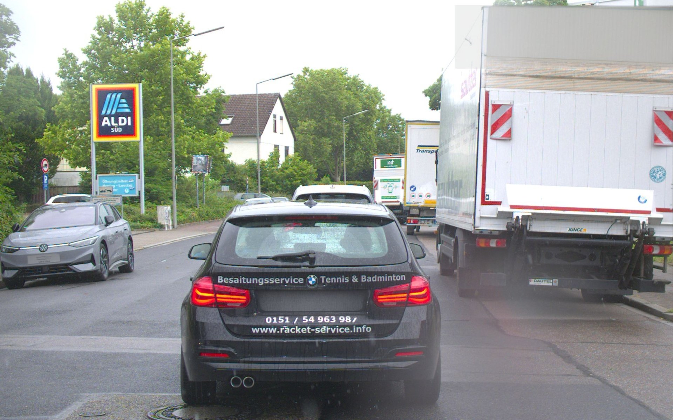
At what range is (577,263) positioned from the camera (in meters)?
17.2

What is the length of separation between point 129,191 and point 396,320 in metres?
45.3

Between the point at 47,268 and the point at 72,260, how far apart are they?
575mm

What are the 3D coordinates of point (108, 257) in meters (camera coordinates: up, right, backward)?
(-0.93, -4.12, -21.92)

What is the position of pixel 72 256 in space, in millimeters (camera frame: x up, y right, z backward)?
(-913, -4724, -21630)

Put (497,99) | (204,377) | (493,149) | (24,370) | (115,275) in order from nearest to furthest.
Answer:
(204,377), (24,370), (493,149), (497,99), (115,275)

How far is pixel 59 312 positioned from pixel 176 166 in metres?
45.8

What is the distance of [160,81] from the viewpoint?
6135 cm

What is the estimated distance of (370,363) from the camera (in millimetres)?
7319

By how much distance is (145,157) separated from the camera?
58356 mm

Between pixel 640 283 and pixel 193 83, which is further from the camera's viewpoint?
pixel 193 83

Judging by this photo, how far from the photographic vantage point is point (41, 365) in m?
10.7

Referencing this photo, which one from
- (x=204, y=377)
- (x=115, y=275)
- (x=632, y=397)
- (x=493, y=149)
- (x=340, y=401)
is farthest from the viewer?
(x=115, y=275)

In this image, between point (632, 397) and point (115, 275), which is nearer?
point (632, 397)

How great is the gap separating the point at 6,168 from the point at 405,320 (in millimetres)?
25179

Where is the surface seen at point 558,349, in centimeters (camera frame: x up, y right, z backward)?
(-143, 225, -1203)

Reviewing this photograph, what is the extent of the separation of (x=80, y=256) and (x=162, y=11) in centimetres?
4322

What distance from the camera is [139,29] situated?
6293cm

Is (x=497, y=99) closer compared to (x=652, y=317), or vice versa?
(x=652, y=317)

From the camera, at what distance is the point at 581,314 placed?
50.9 ft

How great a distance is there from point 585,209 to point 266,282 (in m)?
7.99

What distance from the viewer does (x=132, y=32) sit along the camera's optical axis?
204 ft

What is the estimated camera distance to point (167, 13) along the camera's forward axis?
63.0 meters
